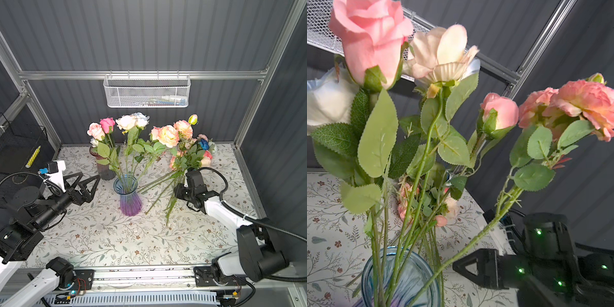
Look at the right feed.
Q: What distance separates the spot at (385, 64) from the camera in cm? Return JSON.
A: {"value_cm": 15.0}
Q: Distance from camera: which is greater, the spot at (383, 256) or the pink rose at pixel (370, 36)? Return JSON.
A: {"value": "spot at (383, 256)"}
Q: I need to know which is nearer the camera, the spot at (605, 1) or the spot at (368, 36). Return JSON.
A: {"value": "spot at (368, 36)"}
